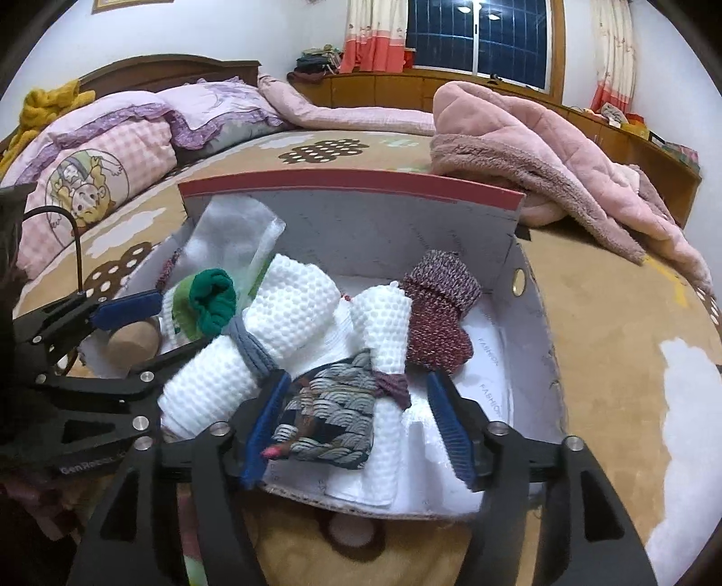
- the depth at the box at 531,342 in metres?
- approx. 0.128 meters
- Does the wave-print roll at 328,415 appear deeper in the image than point 194,222? Yes or no?
- no
- need distance point 504,449 to the box at 531,342
Measure in metres.
- approx. 0.087 meters
- What depth does the camera see point 472,396 at in metres?
- approx. 0.143 meters
- What distance is there between point 472,396 and the wave-print roll at 328,415 in metres?
- approx. 0.093 meters
- Estimate the extra distance from the camera to point 338,78 compared with point 184,105. Measure in metres.
- approx. 1.128 meters
- What's the distance between point 357,391 and point 513,375 in metres?
- approx. 0.100 meters
